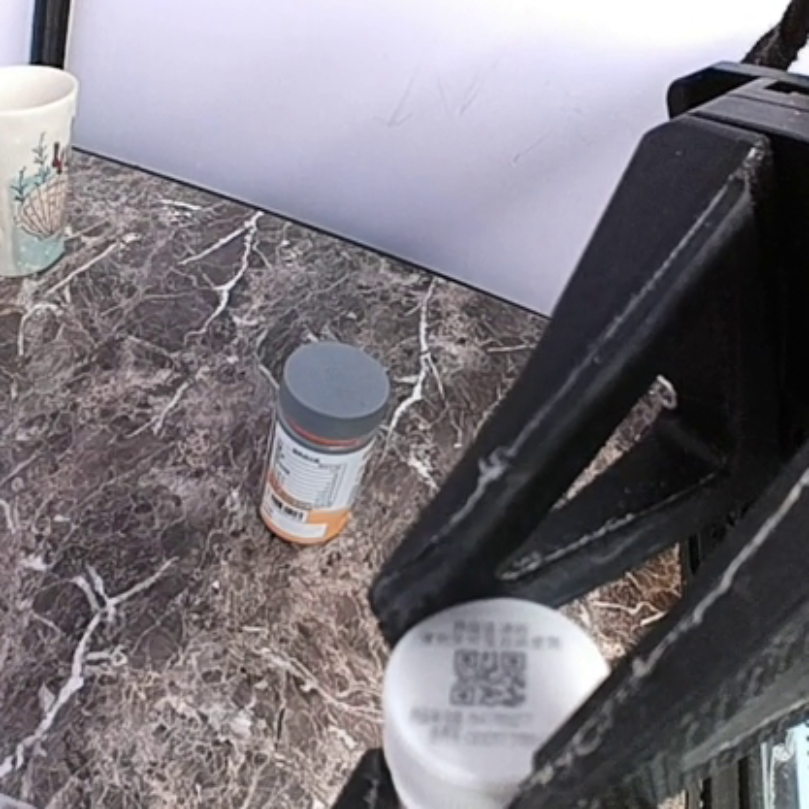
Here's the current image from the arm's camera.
the cap at <334, 388> width (real)	5.1cm
lens-to-cap at <334, 388> distance	30.1cm
Distance (the cap at <334, 388>, the mug at <8, 165>)	29.0cm
